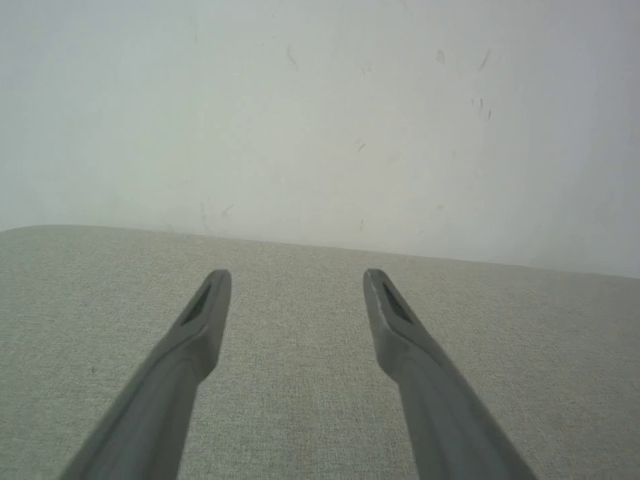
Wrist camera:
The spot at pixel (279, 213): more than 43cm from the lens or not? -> yep
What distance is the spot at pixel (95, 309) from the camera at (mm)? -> about 277mm
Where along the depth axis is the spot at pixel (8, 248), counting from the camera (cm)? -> about 35.2cm
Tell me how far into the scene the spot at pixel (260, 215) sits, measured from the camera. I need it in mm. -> about 547mm
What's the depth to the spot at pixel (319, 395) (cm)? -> about 22.0cm
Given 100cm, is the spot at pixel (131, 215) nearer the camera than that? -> yep
